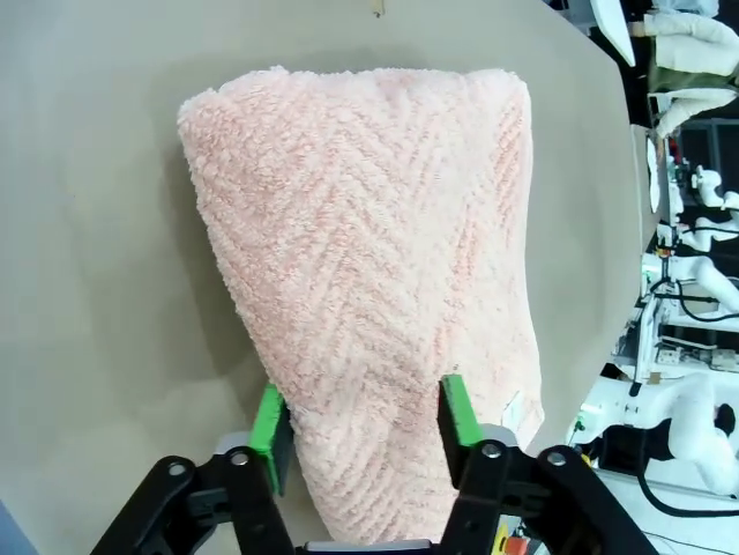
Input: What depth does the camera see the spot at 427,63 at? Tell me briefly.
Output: 9.9 inches, roughly.
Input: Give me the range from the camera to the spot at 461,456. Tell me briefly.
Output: I'd say 4.4 inches.
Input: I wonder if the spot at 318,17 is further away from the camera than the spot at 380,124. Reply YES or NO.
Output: YES
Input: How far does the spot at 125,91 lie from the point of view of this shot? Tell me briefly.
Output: Somewhere near 5.0 inches.
